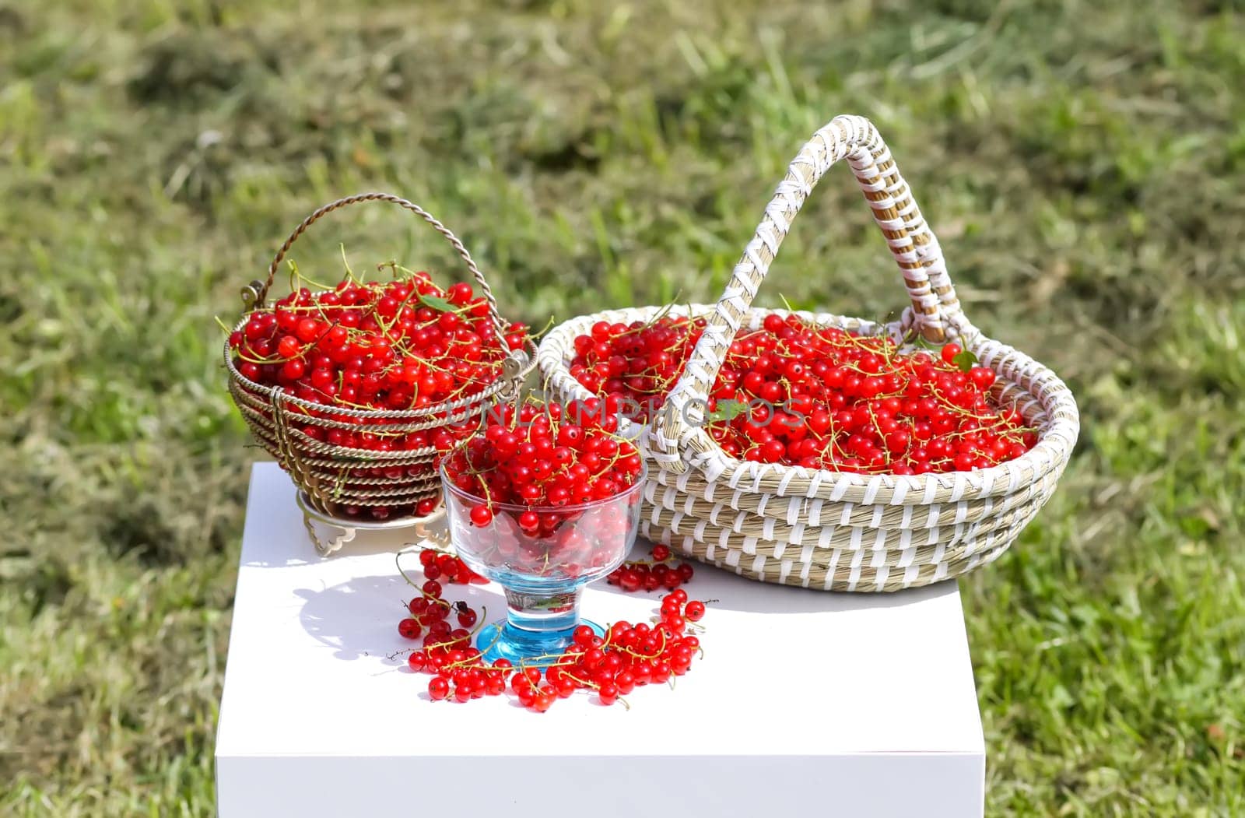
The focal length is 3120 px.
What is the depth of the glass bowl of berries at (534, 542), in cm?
149.5
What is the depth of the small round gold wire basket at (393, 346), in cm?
159.3
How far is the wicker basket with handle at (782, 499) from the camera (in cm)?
155.9
